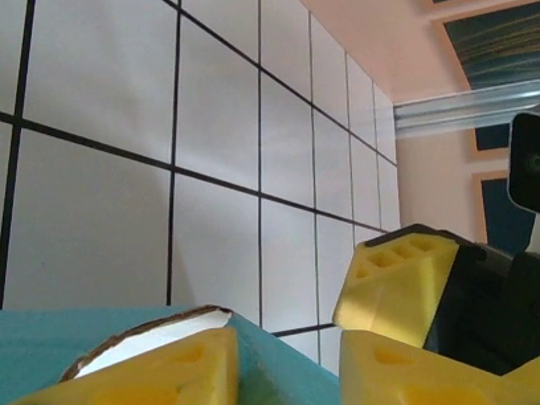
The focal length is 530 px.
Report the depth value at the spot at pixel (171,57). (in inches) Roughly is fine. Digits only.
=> 12
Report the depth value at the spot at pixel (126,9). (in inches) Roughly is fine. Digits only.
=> 11
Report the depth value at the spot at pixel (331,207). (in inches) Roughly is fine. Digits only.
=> 20
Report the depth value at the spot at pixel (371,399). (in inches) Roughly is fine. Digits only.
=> 3
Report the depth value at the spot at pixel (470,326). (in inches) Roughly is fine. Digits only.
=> 9
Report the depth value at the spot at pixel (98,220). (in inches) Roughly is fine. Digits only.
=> 10
